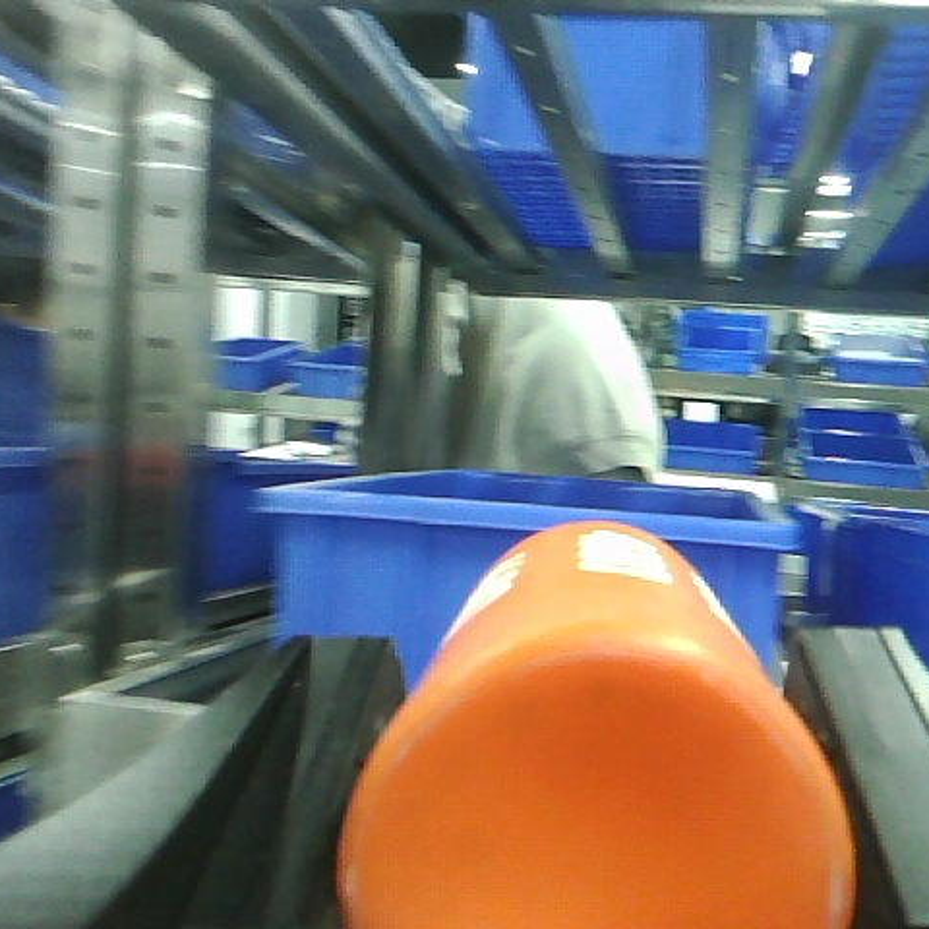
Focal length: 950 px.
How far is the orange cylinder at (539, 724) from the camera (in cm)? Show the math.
True span: about 3.8 cm
Opposite edges: (389, 724), (804, 724)
Apparent span = 804 - 389 = 415 px
Depth = focal length * true span / apparent span = 950 * 3.8 / 415 = 8.7 cm
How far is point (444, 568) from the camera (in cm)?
63.4
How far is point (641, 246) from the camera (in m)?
1.188
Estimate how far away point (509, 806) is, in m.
0.085
